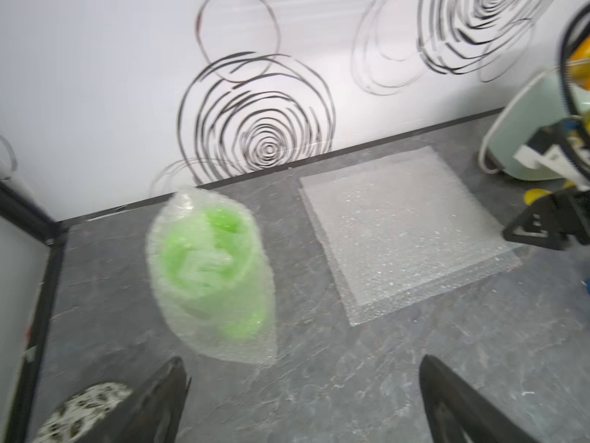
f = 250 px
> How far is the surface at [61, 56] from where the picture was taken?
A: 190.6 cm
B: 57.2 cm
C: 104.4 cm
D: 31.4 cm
D
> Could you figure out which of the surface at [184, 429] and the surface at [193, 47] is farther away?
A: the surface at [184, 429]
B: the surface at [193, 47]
B
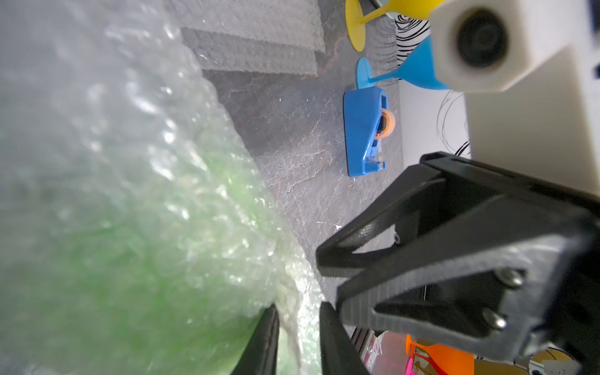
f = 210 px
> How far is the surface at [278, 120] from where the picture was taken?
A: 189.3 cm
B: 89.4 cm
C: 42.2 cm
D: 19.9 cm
D
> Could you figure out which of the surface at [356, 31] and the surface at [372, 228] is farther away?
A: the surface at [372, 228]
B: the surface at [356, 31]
B
